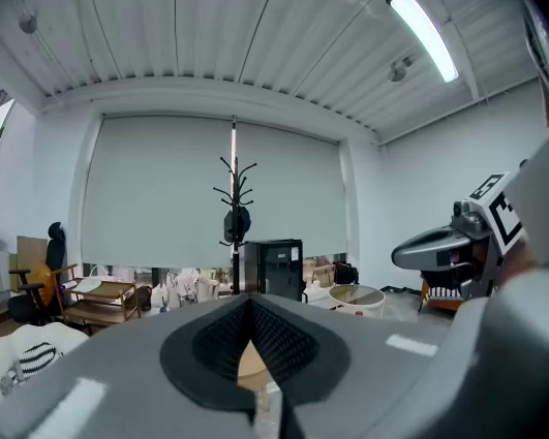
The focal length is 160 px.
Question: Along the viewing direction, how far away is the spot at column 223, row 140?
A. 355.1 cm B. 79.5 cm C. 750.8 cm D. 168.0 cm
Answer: D

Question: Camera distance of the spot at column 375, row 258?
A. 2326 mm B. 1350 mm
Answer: A

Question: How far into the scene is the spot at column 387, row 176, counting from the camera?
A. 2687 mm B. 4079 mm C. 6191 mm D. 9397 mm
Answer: A

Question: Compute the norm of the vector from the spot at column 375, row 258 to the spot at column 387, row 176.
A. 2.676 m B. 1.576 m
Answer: B

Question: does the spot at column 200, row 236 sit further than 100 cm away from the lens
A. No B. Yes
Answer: B

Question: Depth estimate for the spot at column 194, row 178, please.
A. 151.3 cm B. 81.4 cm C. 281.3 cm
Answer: A

